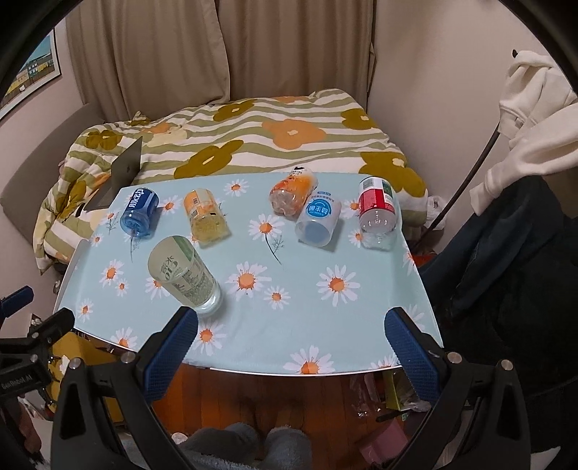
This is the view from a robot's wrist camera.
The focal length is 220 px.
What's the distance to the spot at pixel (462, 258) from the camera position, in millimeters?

Approximately 340 millimeters.

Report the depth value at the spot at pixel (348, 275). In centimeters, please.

Approximately 33.2 centimeters.

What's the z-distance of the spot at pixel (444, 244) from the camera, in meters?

Close to 0.786 meters.

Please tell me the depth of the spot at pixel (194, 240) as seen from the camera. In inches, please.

Around 14.7 inches.

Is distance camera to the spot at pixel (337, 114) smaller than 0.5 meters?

no

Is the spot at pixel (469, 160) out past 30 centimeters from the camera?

yes

